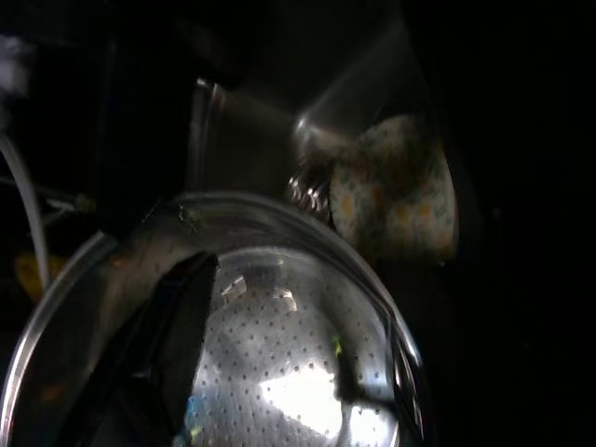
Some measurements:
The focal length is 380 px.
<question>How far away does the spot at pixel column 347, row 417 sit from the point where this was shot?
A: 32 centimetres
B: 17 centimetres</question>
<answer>B</answer>
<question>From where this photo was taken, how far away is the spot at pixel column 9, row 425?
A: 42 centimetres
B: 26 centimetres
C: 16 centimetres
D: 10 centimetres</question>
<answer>C</answer>
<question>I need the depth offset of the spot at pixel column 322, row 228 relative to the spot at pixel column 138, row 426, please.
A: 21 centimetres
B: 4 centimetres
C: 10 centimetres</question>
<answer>C</answer>
